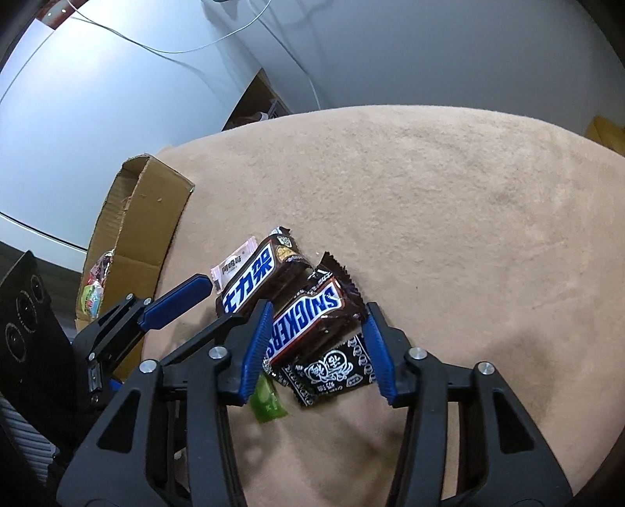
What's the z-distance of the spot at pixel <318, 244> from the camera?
roughly 14.5 cm
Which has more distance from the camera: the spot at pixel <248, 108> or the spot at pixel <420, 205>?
the spot at pixel <248, 108>
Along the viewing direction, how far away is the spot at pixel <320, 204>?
roughly 15.3 cm
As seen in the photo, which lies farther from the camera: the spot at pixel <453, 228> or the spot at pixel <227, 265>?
the spot at pixel <227, 265>
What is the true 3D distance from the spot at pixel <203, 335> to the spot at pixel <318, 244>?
roughly 8.4 cm
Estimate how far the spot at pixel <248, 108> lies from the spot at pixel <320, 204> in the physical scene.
roughly 66.5 cm
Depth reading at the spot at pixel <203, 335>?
roughly 10.3 cm
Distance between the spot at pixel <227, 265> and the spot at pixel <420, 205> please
roughly 13.6 cm
